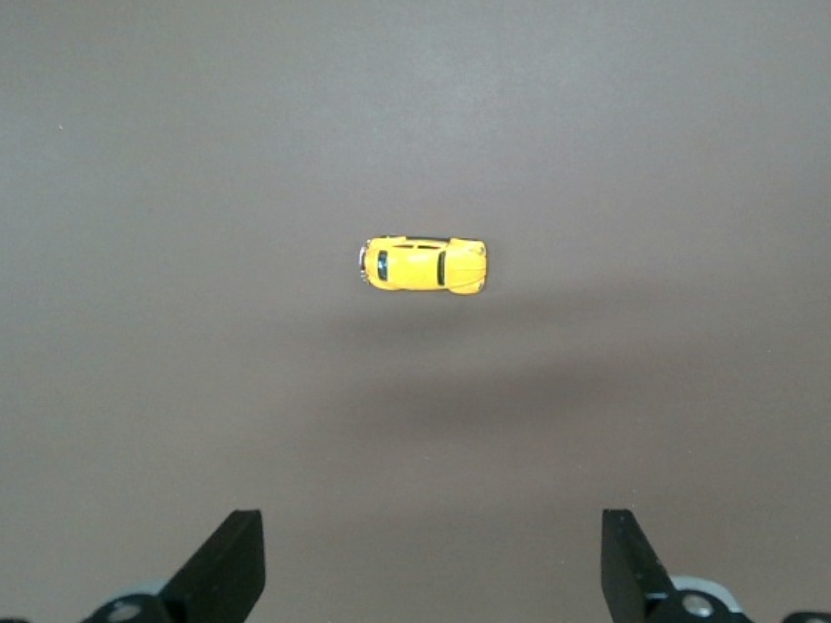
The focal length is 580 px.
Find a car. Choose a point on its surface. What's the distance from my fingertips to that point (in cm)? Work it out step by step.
Where the fingertips would meet: at (435, 522), depth ~ 16.4 cm
Car: at (424, 264), depth ~ 47.7 cm
Forward = object depth - fingertip depth = 47.7 - 16.4 = 31.3 cm
Right of the fingertips ~ -2.8 cm
Down from the fingertips ~ -9.6 cm
Distance = sqrt(forward**2 + right**2 + down**2) = sqrt(31.3**2 + (-2.8)**2 + (-9.6)**2) = 32.9 cm
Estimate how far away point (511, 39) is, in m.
0.47
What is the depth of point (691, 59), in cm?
47.0
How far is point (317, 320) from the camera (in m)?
0.52
